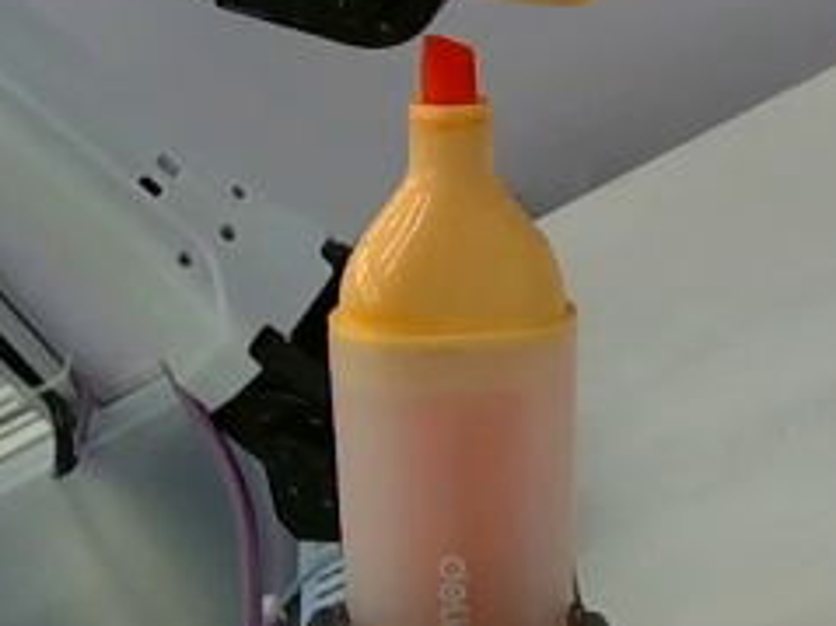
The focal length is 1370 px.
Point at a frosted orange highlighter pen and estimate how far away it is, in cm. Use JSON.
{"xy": [449, 330], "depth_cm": 12.5}
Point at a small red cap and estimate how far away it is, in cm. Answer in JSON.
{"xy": [449, 68], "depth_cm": 12.0}
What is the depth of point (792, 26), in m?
0.765
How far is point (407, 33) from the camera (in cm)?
31.1
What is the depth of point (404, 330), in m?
0.125
